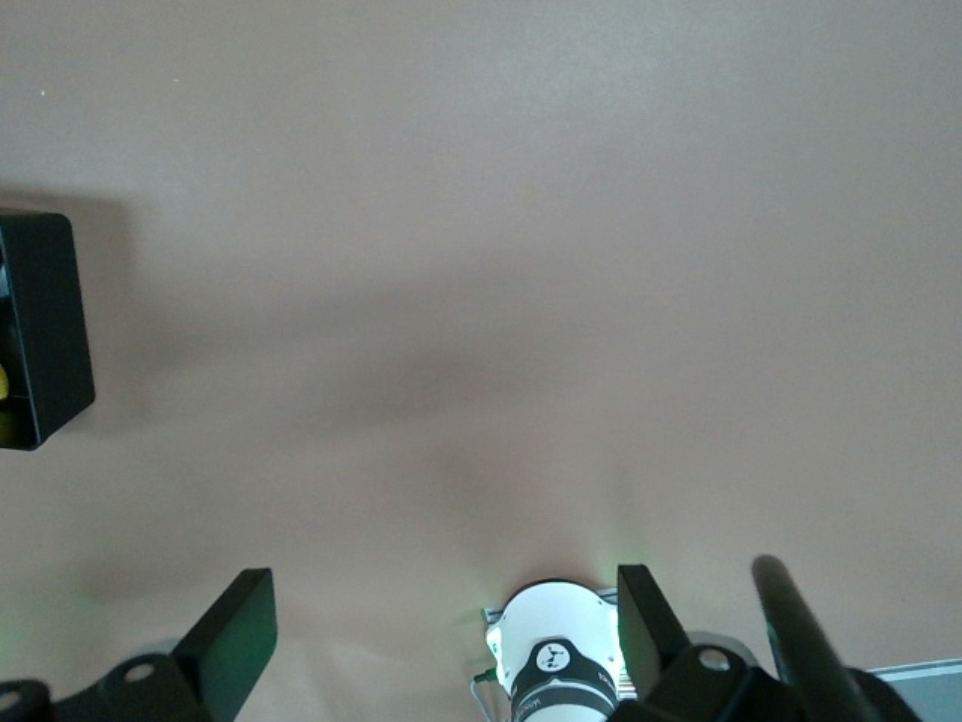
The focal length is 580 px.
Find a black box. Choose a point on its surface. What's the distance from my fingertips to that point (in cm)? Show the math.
Where the fingertips would meet: pixel (446, 575), depth ≈ 16.4 cm
Black box: pixel (45, 352), depth ≈ 59.4 cm
Ahead = object depth − fingertip depth = 59.4 − 16.4 = 43.0 cm
Right of the fingertips ≈ -44.2 cm
Down from the fingertips ≈ -7.1 cm
Distance = √(ahead² + right² + down²) = √(43.0² + (-44.2)² + (-7.1)²) = 62.1 cm
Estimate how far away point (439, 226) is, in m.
0.604
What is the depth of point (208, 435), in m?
0.700
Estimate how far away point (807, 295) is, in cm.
60.8
